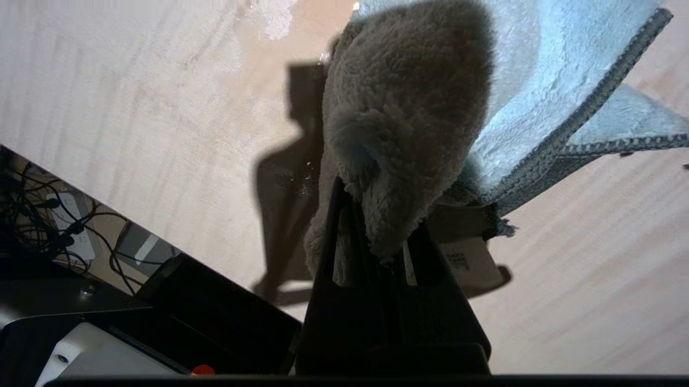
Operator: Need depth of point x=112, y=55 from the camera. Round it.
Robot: 17 cm
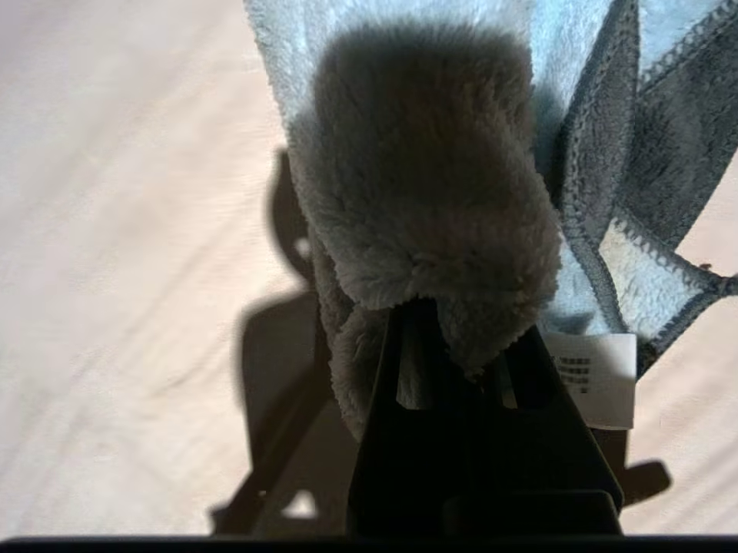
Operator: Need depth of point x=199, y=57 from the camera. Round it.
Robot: 15 cm
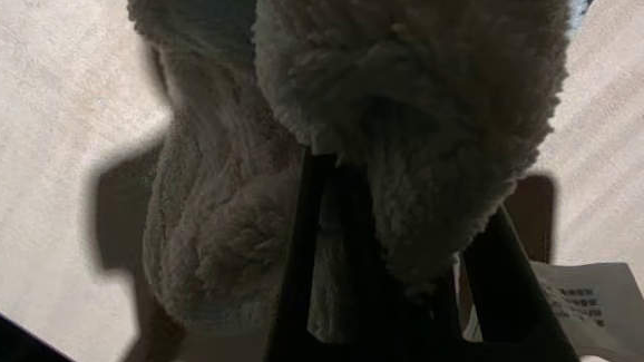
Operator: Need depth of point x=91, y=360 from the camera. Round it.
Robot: 22 cm
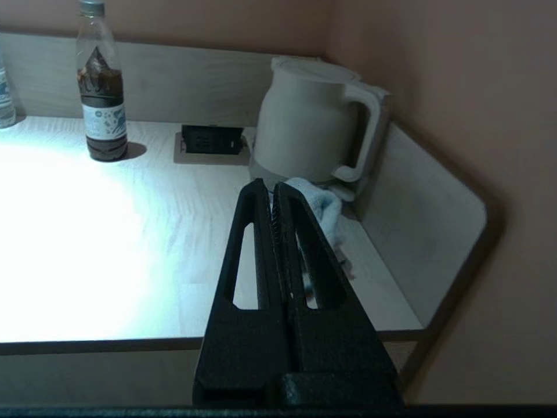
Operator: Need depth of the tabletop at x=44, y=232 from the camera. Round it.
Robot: 43 cm
